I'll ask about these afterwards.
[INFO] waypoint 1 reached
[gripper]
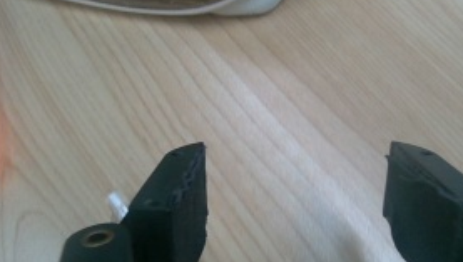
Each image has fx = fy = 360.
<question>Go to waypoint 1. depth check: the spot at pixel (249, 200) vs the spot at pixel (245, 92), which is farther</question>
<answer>The spot at pixel (245, 92).</answer>
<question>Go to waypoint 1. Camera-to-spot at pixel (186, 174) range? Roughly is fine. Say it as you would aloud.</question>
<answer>Eight centimetres.</answer>
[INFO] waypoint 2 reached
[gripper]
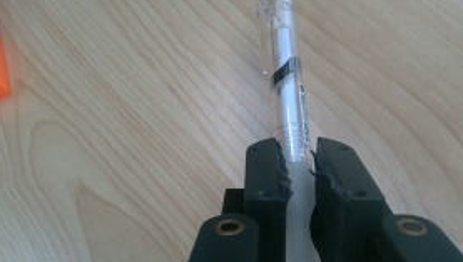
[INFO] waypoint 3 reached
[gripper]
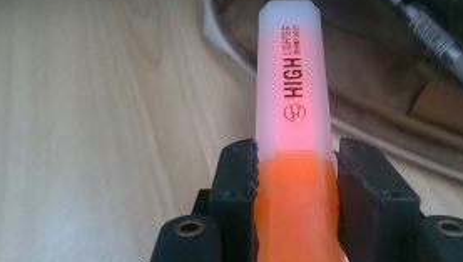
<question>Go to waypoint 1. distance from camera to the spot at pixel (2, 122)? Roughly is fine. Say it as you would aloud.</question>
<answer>Nineteen centimetres.</answer>
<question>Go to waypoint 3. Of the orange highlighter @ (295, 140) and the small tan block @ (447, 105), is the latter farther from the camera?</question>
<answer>Yes.</answer>
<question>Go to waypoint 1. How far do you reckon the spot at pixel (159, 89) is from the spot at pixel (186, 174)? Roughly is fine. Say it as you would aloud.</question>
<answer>Ten centimetres.</answer>
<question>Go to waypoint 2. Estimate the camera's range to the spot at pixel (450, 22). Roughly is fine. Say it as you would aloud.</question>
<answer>Seventeen centimetres.</answer>
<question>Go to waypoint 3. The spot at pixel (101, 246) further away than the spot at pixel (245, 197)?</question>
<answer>Yes.</answer>
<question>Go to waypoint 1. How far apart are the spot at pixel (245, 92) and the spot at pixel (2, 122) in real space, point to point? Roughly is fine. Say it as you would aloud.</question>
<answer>Twelve centimetres.</answer>
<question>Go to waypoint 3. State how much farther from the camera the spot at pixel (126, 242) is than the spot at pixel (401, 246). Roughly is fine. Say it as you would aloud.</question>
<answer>Eight centimetres.</answer>
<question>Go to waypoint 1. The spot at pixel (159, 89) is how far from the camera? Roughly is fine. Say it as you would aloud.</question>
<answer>Eighteen centimetres.</answer>
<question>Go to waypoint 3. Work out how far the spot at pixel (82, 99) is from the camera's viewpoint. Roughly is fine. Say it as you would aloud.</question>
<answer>Nineteen centimetres.</answer>
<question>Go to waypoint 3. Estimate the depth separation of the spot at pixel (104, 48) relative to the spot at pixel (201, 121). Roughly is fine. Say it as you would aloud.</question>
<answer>Four centimetres.</answer>
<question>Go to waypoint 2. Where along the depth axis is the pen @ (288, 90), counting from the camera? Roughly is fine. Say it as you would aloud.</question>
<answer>Ten centimetres.</answer>
